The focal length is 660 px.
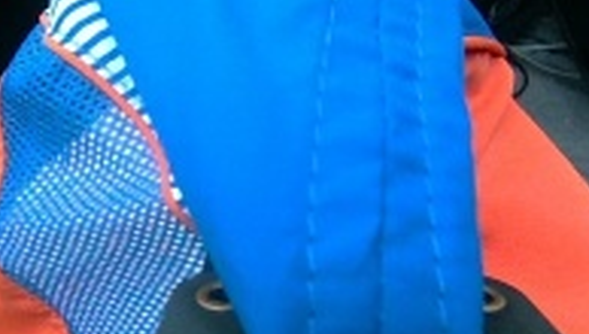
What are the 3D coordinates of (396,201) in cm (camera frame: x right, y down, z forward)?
(1.1, 0.4, 7.1)

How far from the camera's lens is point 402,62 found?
77mm

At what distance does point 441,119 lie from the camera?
75mm

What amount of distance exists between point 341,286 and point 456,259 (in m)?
0.013

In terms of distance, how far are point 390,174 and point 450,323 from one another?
0.016 meters

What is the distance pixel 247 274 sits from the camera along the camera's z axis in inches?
2.88

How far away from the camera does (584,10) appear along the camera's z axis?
188.9 cm

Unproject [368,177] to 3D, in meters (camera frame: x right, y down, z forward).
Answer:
(0.008, 0.001, 0.071)

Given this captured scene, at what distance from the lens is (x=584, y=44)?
1898 millimetres

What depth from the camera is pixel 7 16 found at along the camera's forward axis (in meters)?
1.533

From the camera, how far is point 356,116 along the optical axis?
0.242 ft

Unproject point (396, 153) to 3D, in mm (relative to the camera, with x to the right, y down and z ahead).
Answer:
(11, -1, 73)

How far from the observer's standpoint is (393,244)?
0.229 feet

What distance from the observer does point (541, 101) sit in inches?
74.76
